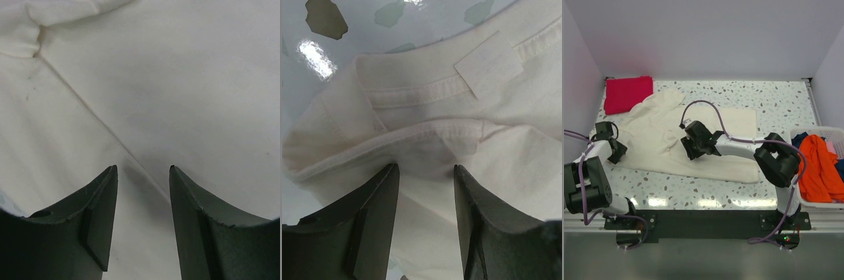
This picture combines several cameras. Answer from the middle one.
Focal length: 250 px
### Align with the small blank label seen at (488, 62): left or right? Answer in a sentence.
For alignment with the small blank label seen at (488, 62), the direction of travel is right.

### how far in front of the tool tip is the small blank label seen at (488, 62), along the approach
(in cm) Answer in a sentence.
Measured along the approach axis, the fingertips are short of the small blank label seen at (488, 62) by 3.7 centimeters.

